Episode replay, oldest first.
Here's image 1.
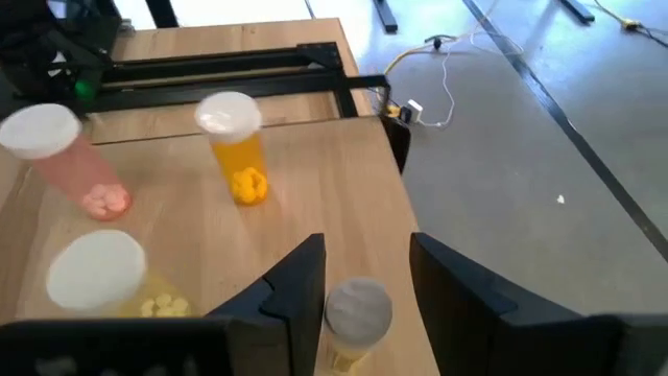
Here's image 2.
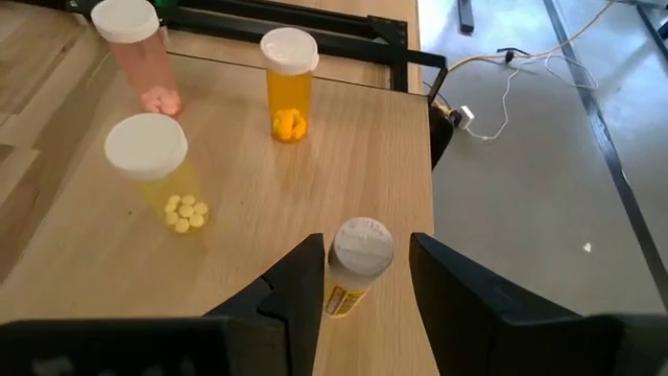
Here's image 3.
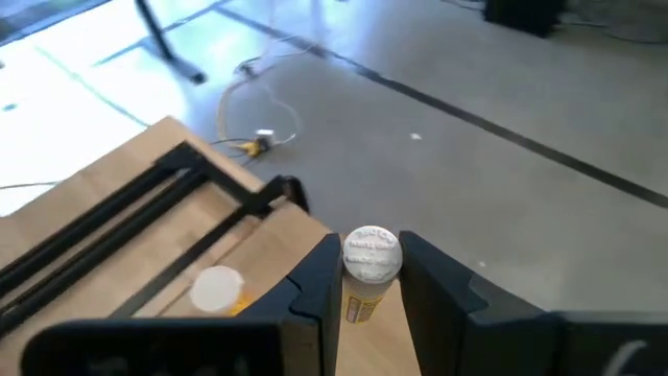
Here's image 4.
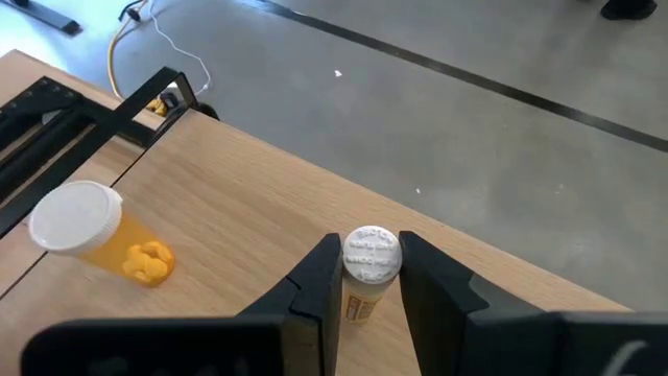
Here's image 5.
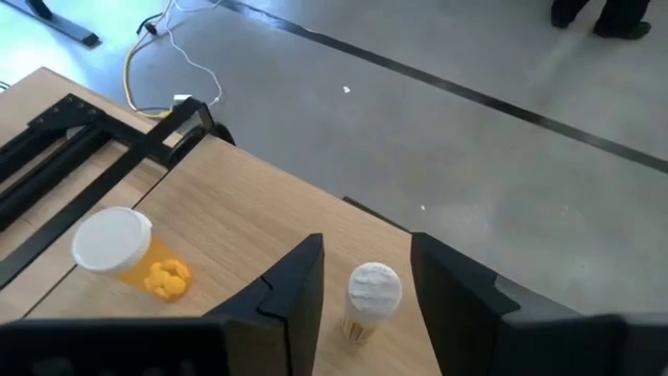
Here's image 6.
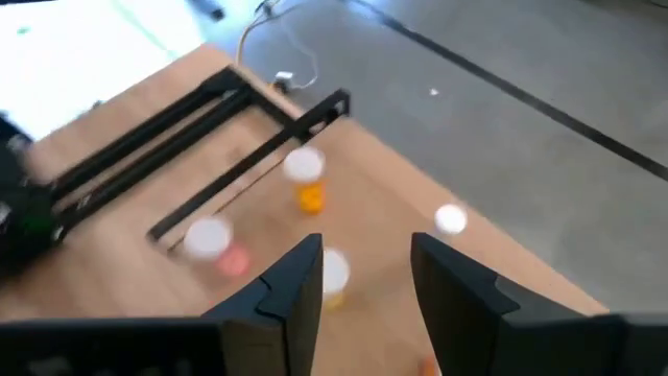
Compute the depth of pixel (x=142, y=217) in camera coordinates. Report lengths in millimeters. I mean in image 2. 168
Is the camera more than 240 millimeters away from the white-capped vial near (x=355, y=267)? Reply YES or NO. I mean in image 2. NO
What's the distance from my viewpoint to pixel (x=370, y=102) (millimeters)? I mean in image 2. 228
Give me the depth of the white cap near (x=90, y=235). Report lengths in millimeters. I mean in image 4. 111
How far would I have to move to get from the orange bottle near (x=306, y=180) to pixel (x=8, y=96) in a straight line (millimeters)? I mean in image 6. 2324
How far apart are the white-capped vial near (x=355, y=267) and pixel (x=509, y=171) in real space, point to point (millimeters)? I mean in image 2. 1610
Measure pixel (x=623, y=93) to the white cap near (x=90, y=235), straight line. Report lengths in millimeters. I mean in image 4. 2257
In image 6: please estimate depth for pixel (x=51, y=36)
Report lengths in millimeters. 1979
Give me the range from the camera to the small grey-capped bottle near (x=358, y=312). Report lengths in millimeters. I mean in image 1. 94
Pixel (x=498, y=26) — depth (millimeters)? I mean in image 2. 2083
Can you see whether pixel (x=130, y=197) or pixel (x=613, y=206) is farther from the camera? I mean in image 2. pixel (x=613, y=206)
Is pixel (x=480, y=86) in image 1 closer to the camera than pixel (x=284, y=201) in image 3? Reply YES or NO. NO
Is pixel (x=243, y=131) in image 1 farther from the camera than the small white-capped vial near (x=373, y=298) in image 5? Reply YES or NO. YES
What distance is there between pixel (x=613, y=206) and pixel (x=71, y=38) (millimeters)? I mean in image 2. 1921
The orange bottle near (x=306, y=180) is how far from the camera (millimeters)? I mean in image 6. 228
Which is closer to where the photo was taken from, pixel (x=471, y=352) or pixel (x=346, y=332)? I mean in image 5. pixel (x=471, y=352)
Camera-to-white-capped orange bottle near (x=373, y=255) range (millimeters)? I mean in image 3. 95
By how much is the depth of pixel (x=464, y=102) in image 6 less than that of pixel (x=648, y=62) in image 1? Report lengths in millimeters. 385
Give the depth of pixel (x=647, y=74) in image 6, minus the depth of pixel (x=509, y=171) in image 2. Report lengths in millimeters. 269
